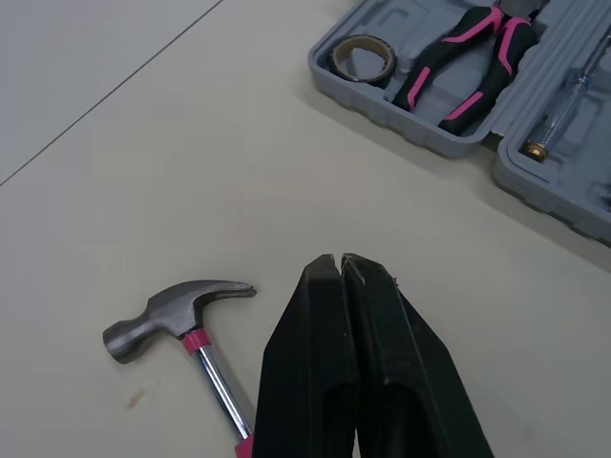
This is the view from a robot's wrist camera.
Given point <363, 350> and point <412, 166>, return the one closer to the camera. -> point <363, 350>
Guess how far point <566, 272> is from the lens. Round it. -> 19 cm
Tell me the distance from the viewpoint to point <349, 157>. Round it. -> 23 cm
